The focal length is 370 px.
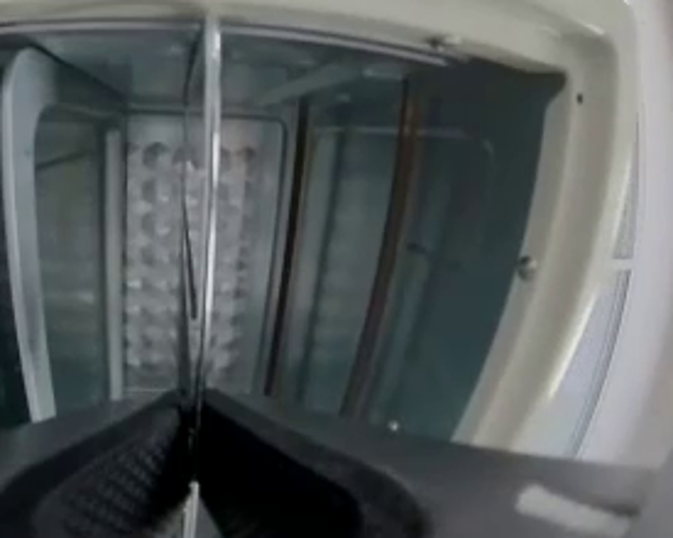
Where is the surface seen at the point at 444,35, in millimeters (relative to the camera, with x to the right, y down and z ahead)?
(28, -51, 79)

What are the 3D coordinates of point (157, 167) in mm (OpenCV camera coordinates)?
(-142, -83, 269)

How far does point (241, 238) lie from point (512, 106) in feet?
0.82

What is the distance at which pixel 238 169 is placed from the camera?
0.30 m

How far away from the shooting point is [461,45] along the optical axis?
0.08m

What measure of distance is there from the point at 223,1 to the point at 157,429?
0.10 meters

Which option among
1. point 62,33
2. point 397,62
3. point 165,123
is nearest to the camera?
point 62,33

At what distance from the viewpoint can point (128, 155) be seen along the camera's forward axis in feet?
0.83

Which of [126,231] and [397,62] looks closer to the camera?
[397,62]

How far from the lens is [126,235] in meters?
0.28

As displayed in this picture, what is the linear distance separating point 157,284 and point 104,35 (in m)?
0.27

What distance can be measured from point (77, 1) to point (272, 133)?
0.857 feet

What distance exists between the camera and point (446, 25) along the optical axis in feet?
0.25

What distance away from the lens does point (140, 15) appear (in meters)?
0.06

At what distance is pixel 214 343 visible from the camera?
35.2 centimetres

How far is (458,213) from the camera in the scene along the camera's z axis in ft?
0.46

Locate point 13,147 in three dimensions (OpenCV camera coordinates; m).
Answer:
(-0.078, -0.030, 0.064)

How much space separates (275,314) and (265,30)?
26.2cm

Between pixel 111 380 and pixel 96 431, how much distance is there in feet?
0.94

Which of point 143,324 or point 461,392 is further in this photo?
point 143,324

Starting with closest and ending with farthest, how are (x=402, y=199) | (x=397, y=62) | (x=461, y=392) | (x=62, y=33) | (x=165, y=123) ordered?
(x=62, y=33)
(x=397, y=62)
(x=461, y=392)
(x=402, y=199)
(x=165, y=123)

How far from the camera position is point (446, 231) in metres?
0.15
